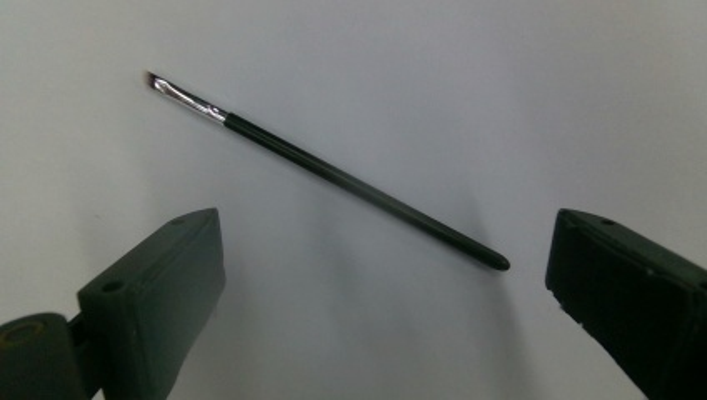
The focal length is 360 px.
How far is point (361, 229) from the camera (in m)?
0.134
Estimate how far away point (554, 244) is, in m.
0.090
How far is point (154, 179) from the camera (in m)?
0.136
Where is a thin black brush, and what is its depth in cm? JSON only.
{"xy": [334, 172], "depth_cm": 13.3}
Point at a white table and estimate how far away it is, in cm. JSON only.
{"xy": [502, 100], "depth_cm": 13.7}
